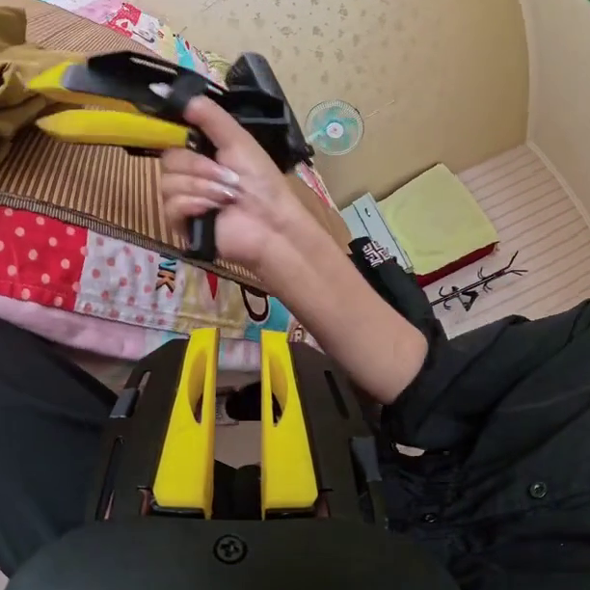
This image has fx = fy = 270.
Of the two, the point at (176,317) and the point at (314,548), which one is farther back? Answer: The point at (176,317)
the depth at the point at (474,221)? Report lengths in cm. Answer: 273.2 centimeters
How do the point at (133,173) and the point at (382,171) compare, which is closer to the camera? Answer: The point at (133,173)
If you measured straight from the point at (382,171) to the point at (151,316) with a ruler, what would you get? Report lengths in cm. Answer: 325.5 centimeters
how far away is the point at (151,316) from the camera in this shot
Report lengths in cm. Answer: 31.3 centimeters
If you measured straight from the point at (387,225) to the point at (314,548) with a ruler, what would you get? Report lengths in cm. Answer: 330.2 centimeters
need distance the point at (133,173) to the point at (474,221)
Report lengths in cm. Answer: 336.9 centimeters
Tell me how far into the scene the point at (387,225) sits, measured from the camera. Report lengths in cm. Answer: 304.8 centimeters
